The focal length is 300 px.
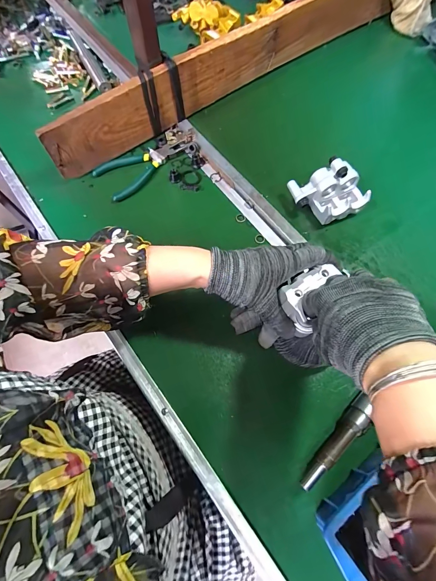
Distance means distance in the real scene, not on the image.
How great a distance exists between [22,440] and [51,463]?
2.4cm

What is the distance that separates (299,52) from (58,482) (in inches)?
29.58

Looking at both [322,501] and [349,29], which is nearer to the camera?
[322,501]

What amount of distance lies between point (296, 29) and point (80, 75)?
40.7 cm

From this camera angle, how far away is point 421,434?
16.2cm

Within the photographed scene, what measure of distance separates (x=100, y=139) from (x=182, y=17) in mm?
355

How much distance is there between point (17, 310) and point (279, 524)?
353mm

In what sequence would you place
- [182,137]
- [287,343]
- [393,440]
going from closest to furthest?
[393,440] → [287,343] → [182,137]

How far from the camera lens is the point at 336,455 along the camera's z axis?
32.6 centimetres

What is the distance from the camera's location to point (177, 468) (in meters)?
0.40

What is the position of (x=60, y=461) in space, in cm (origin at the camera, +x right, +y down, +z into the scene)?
(-10.2, 11.1, 19.3)

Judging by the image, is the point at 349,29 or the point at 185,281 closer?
the point at 185,281

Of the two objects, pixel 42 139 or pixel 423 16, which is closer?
pixel 42 139

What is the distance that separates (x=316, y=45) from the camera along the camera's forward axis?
593 mm

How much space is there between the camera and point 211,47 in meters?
0.46

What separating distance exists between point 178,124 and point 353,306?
0.45 m

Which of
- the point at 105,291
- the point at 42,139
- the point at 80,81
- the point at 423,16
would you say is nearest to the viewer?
the point at 105,291

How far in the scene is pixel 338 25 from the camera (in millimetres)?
582

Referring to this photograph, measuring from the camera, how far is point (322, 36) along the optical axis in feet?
1.91

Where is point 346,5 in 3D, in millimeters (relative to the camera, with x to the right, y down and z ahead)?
(239, -527, 549)

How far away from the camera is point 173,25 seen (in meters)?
0.61

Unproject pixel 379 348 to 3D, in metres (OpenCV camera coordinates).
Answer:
(0.108, 0.039, 0.196)

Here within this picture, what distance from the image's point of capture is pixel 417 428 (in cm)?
16.5
